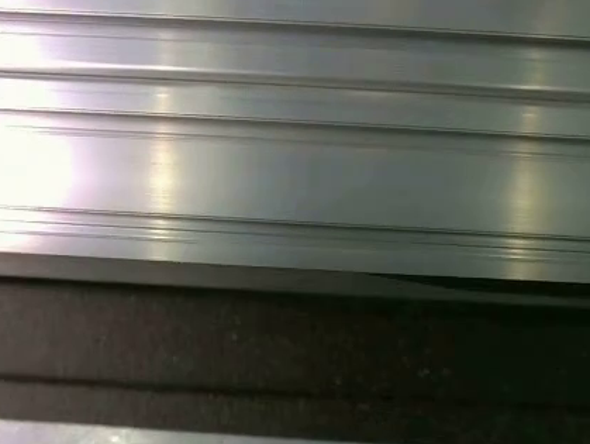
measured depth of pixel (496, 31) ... 22.2 cm
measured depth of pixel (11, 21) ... 23.0 cm
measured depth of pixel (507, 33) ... 22.2 cm
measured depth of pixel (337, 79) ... 22.6 cm
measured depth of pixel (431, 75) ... 22.5 cm
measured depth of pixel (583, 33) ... 22.2 cm
